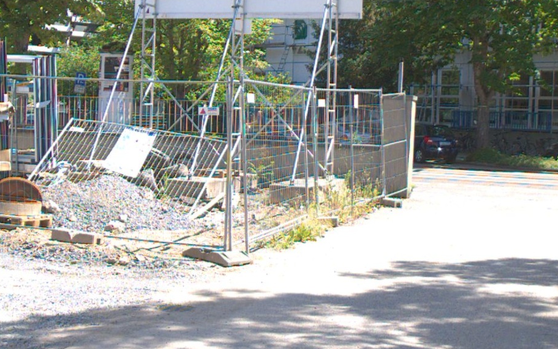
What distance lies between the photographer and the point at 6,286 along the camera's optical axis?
9432mm

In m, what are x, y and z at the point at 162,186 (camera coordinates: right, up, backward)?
(-2.16, -0.21, -18.19)

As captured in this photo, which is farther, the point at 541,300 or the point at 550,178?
the point at 550,178

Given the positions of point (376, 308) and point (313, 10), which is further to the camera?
point (313, 10)

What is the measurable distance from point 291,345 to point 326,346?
28cm

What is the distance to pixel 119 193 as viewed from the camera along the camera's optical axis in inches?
576

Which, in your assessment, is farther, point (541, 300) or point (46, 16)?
point (46, 16)

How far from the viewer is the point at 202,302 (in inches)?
346

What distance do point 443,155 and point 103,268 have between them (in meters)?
29.2

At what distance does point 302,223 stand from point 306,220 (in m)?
0.39

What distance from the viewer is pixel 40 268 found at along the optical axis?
33.6 ft

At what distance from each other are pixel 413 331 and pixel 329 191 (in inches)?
399

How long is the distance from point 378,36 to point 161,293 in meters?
31.5

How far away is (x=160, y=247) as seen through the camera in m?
11.7

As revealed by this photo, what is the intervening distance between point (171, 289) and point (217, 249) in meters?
1.83

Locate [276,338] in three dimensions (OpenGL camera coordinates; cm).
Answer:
(-2, -115, -740)

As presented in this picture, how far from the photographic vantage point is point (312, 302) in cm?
905

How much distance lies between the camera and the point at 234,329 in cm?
763

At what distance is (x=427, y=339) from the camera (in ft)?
24.5

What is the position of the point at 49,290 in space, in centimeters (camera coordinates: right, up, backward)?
(-216, -103, -927)

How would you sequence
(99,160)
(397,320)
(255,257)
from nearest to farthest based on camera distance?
(397,320) < (255,257) < (99,160)

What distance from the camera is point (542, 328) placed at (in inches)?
314

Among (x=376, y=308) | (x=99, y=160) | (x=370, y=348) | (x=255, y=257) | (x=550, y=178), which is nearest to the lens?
(x=370, y=348)
